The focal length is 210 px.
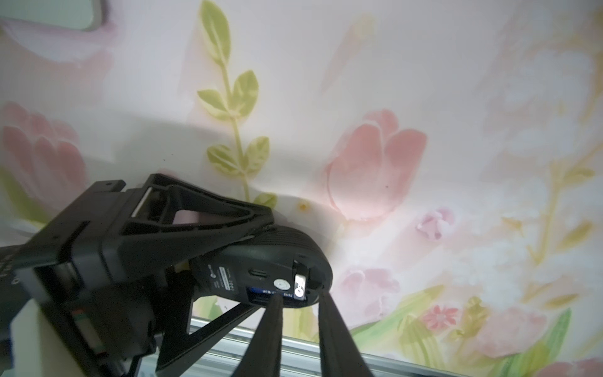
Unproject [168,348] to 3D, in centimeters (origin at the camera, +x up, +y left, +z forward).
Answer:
(-9.2, 7.8, 12.7)

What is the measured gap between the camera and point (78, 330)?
0.093 metres

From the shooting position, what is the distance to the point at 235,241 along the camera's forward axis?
0.121 m

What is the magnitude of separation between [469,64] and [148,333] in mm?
215

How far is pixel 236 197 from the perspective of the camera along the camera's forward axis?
146 millimetres

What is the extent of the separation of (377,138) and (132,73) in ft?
0.473

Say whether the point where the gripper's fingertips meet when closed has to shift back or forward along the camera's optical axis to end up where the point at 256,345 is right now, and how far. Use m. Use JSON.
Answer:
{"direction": "back", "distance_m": 0.030}

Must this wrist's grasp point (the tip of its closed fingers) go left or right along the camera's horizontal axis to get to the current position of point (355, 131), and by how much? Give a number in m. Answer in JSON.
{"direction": "right", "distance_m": 0.033}

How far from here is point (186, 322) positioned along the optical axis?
0.139 m

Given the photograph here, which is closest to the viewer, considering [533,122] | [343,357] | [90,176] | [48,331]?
[343,357]

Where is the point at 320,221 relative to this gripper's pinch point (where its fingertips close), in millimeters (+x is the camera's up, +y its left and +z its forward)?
(26, -15, 55)

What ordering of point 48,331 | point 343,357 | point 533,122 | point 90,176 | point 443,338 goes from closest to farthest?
point 343,357 < point 48,331 < point 533,122 < point 90,176 < point 443,338

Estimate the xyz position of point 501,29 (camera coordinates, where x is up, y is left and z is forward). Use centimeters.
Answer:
(6.9, -9.8, 10.1)

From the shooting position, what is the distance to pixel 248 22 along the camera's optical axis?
10.6 cm

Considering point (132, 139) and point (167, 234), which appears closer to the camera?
point (167, 234)

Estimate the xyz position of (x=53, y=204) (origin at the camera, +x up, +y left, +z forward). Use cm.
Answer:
(-1.4, 18.5, 15.9)

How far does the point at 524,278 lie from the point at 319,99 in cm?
20.1

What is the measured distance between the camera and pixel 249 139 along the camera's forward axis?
0.424 ft

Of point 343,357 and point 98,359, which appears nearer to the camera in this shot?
point 343,357

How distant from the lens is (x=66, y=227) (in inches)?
3.68

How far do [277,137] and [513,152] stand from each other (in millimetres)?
140

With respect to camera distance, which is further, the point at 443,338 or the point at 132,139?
the point at 443,338

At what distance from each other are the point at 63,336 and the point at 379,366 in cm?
24.9

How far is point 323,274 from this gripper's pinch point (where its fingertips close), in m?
0.039

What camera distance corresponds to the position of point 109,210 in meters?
0.105

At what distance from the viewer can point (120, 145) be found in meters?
0.136

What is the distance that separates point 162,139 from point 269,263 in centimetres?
9.8
